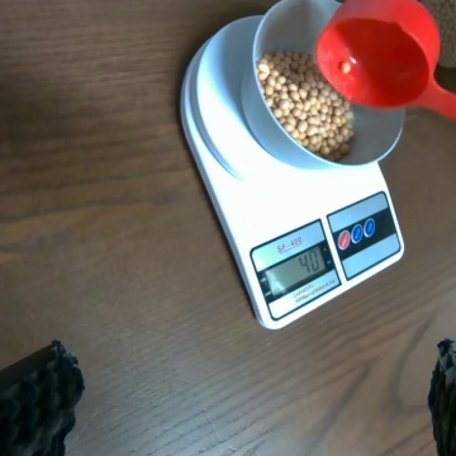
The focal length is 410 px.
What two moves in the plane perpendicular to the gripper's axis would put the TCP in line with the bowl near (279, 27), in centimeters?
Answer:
right 1.4, up 7.2
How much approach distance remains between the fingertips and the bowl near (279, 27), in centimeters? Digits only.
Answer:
24.8
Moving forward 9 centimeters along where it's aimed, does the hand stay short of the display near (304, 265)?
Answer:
yes
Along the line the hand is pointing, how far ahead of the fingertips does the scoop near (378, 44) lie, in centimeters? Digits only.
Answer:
16.8
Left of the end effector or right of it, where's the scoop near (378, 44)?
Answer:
right
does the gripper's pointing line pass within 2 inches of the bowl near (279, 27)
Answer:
no
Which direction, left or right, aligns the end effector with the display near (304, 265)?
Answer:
right
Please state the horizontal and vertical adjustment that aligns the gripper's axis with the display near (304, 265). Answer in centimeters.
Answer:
right 3.5, down 9.1
